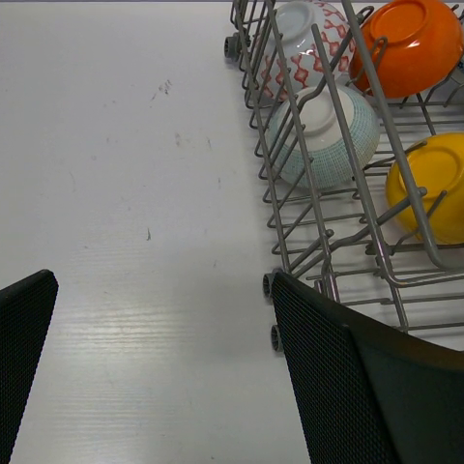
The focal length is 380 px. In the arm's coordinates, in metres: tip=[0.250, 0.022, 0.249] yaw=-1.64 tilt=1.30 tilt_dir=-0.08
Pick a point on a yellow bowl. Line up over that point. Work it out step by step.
Yellow bowl: at (450, 164)
Spot straight below the gripper: (162, 354)
Offset right in the picture ≈ 0.252 m
Offset up in the picture ≈ 0.151 m
Picture right, in the arm's axes = (cos(yaw), sin(yaw)) = (cos(-1.64), sin(-1.64)) = (-0.069, -0.998)
Picture up, in the arm's axes = (-sin(yaw), cos(yaw)) = (0.998, -0.069)
Move = offset right × picture right + offset up × picture up = 0.252 × (-0.069, -0.998) + 0.151 × (0.998, -0.069) = (0.133, -0.262) m
Goal = tip + move = (0.250, 0.022) + (0.133, -0.262) = (0.383, -0.240) m
Length of the move = √(0.133² + (-0.262)²) = 0.294 m
Already lined up (within 0.02 m)? 0.294 ≥ 0.02, so no
